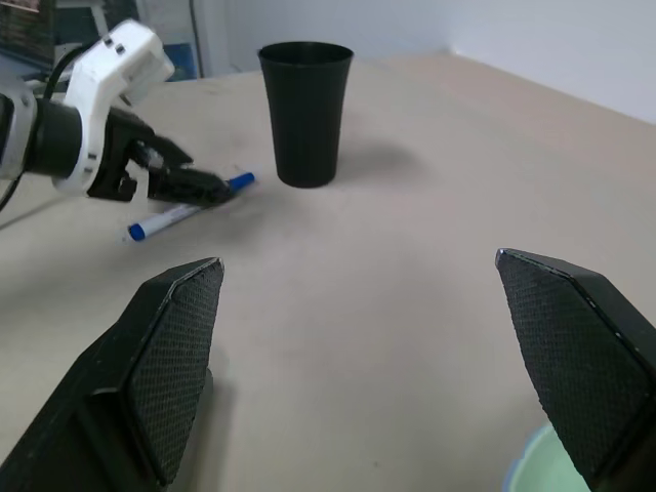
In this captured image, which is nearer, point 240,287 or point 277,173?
point 240,287

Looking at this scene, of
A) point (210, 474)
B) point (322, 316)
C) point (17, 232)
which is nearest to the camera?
point (210, 474)

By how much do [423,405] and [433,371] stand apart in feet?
0.07

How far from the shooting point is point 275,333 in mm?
254

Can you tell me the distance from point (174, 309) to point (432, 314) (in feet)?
0.72

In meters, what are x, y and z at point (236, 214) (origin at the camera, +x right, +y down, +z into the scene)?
(-0.078, -0.028, 0.361)

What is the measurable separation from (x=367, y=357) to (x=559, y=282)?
17.4 centimetres

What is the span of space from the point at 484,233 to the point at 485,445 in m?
0.19

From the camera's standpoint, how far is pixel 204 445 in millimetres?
197

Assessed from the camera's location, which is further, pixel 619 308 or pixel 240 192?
pixel 240 192

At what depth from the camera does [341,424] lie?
0.678 ft

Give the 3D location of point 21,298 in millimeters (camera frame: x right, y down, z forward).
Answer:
(-210, 37, 277)

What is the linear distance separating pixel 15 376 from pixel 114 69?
0.640ft

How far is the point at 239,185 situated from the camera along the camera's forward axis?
38.9 cm

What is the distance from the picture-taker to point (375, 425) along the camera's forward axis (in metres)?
0.21

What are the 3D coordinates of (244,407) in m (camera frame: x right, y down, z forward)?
(-0.042, 0.086, 0.214)

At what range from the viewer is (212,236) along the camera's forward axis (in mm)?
335

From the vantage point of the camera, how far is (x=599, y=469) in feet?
0.21

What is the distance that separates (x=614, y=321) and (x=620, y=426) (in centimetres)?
1.6

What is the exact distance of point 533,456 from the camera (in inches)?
6.75

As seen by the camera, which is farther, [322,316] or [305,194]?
[305,194]

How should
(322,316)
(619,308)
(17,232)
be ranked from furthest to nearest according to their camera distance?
1. (17,232)
2. (322,316)
3. (619,308)

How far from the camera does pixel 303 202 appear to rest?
0.38 metres
